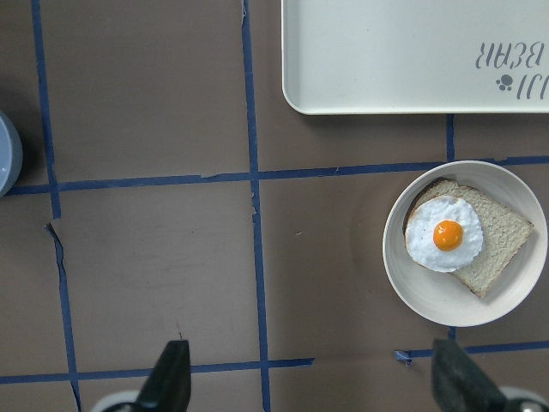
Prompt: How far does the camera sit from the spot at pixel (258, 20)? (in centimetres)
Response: Its depth is about 46.6 cm.

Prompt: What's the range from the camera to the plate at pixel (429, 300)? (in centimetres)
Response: Estimated at 49.1 cm.

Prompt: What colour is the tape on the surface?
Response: The tape is blue.

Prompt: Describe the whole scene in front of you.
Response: A flat brownish-grey surface is marked into a grid with strips of blue tape. On the right, a round white dish holds a slice of bread with a fried egg on it, and a white tray with grey lettering and a paw print sits at the top. Part of another round, pale item shows at the left edge, and dark gripper parts show at the bottom.

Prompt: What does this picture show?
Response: It shows a surface gridded with blue tape, with a fried egg on bread in a round dish, a white tray above it and a gripper at the bottom edge.

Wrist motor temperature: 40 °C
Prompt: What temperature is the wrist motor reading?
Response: The wrist motor is reading 40 °C.

